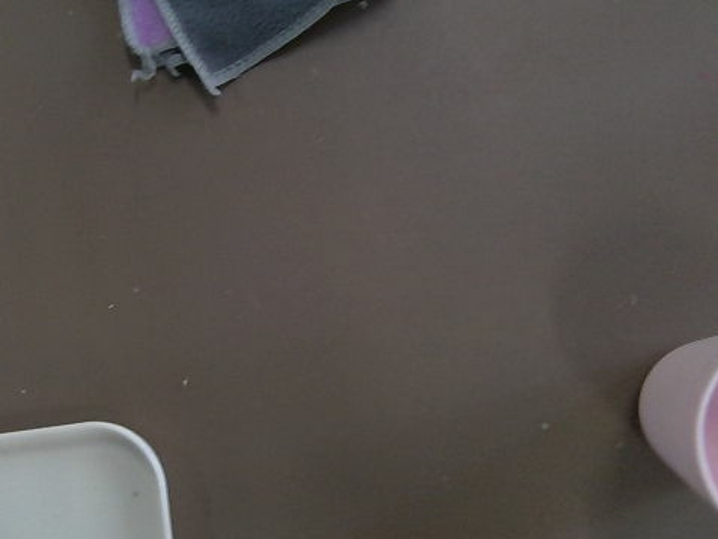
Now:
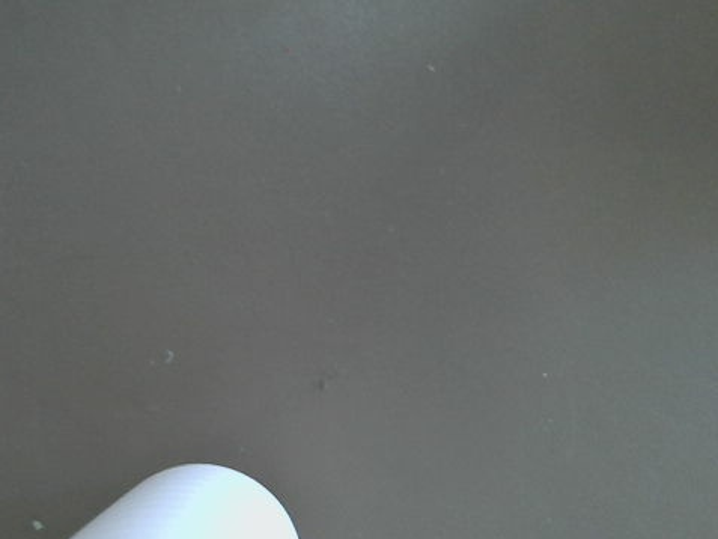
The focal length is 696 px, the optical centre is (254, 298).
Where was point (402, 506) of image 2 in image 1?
out of view
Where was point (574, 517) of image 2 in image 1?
out of view
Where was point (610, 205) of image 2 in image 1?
out of view
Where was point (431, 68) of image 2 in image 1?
out of view
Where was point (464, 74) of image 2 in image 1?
out of view
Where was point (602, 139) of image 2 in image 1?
out of view
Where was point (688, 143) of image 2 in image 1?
out of view
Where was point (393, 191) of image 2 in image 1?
out of view
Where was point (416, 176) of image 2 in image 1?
out of view
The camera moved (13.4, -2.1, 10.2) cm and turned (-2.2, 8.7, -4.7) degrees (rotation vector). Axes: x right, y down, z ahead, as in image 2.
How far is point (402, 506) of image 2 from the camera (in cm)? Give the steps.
Match in image 1: out of view, so can't triangulate
Depth by eye ≈ 21.9 cm
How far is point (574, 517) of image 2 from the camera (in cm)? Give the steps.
Match in image 1: out of view, so can't triangulate
Depth by eye ≈ 21.7 cm
